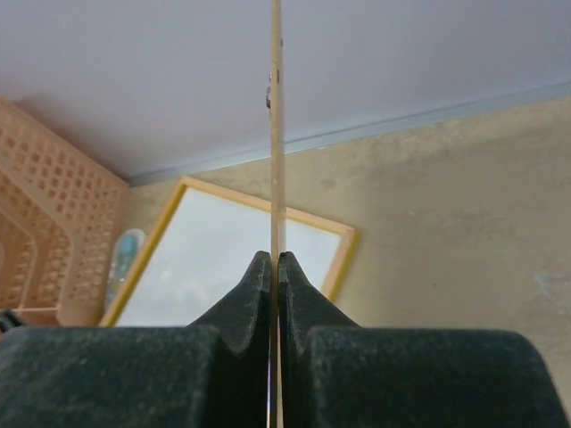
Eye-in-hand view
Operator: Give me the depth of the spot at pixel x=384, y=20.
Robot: Somewhere near 461 millimetres.
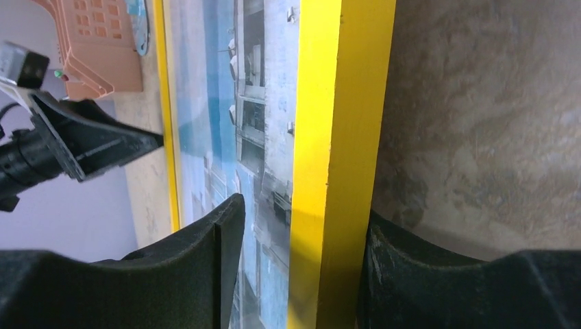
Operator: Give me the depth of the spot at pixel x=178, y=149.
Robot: Somewhere near 344 millimetres.
